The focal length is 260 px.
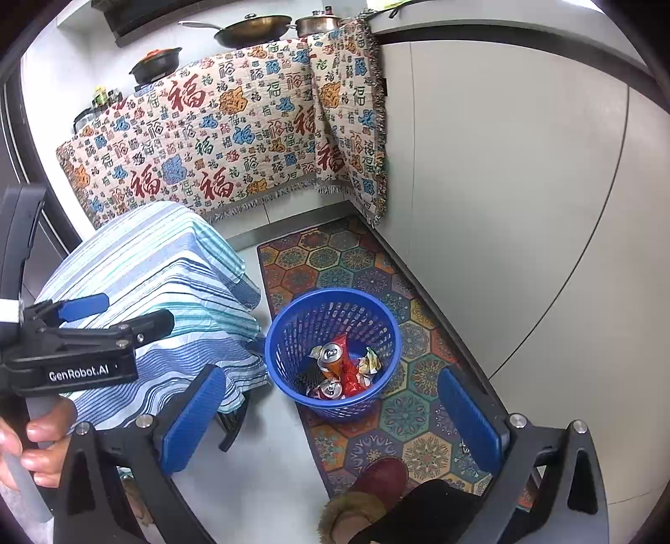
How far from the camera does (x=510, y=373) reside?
0.439m

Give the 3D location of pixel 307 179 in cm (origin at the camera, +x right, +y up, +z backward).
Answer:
(-8.8, 43.2, -95.2)

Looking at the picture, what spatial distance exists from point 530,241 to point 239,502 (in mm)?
845

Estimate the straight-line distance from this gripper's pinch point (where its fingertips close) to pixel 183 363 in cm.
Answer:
30.7

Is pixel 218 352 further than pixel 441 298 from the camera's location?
No

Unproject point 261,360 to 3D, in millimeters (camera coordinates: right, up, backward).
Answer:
(-164, -170, -586)

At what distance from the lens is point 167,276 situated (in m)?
0.335

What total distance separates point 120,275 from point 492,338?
0.779 m

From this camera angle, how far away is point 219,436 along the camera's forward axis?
58.2 centimetres

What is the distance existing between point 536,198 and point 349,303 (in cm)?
43.0

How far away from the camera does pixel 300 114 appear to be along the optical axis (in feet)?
2.448

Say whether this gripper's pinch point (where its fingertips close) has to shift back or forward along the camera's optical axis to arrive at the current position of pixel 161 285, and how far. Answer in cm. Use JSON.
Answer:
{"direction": "forward", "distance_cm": 19.4}

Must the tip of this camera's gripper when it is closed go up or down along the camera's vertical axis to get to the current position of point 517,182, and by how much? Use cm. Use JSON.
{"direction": "up", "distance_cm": 21.3}

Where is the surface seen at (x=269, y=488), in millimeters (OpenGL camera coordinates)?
(-152, -494, -486)

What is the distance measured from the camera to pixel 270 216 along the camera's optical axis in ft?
3.388

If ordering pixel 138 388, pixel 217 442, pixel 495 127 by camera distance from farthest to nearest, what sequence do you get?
pixel 217 442 > pixel 495 127 > pixel 138 388

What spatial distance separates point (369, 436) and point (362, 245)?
2.352 feet

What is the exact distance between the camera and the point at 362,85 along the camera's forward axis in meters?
0.521

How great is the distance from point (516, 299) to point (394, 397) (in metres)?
0.394

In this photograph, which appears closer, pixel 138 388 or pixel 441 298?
pixel 138 388

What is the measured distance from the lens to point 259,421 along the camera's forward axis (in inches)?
24.05

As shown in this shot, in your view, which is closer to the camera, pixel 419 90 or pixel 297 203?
pixel 419 90

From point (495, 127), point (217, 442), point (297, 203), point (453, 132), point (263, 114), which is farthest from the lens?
point (297, 203)

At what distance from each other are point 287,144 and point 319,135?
124 mm

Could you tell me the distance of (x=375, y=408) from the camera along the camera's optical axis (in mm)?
608

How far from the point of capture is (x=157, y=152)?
2.050 ft

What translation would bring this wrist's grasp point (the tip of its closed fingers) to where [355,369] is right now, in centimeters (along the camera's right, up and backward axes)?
(6.4, -16.8, -50.6)
